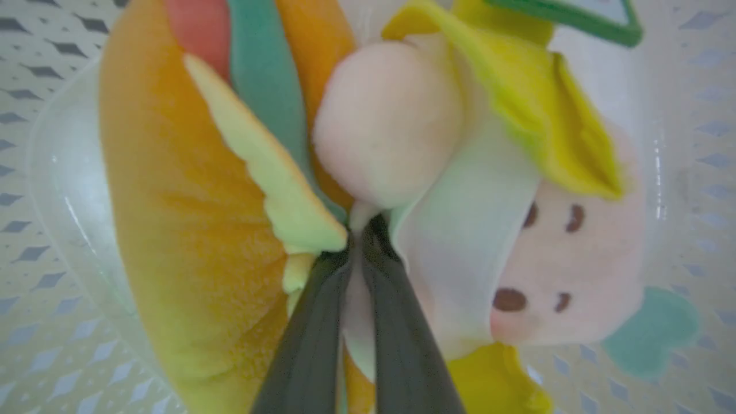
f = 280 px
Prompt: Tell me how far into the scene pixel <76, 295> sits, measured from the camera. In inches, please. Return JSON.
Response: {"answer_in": 4.5}

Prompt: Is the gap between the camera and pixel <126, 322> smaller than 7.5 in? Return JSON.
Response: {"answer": true}

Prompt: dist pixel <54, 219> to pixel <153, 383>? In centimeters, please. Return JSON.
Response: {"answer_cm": 8.5}

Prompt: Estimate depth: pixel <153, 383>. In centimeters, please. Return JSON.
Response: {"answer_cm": 12.7}

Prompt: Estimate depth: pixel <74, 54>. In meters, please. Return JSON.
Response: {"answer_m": 0.098}

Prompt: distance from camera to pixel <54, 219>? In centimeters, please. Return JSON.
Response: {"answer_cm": 11.1}

